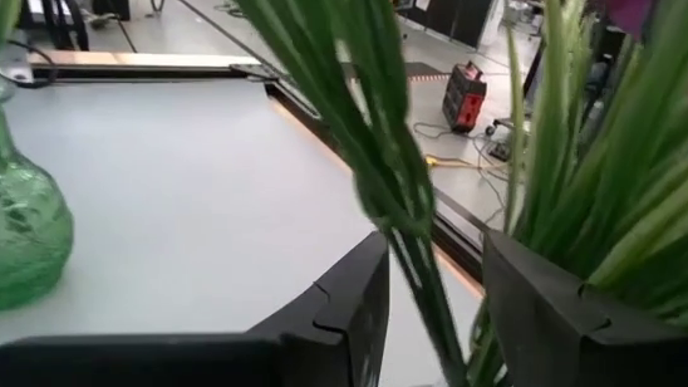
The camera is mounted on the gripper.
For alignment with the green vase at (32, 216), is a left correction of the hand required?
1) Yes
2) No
1
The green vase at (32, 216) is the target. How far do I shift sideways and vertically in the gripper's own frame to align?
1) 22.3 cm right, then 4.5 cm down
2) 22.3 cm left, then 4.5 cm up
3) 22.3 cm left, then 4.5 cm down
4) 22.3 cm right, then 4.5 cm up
3
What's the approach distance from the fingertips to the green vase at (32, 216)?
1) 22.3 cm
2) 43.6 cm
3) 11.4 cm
3
